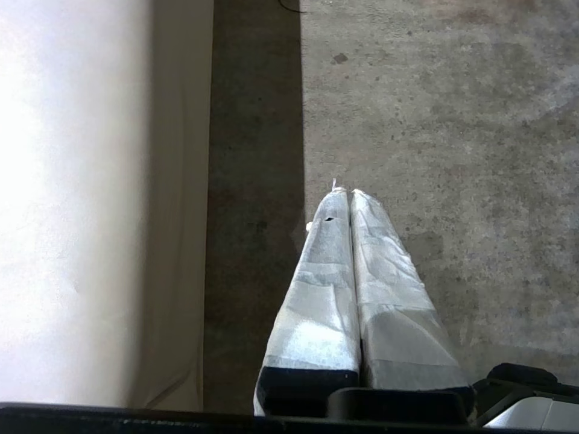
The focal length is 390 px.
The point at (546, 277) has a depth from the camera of 0.62 m.
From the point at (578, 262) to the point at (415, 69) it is 0.44 m.
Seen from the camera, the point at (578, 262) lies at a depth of 0.63 m.
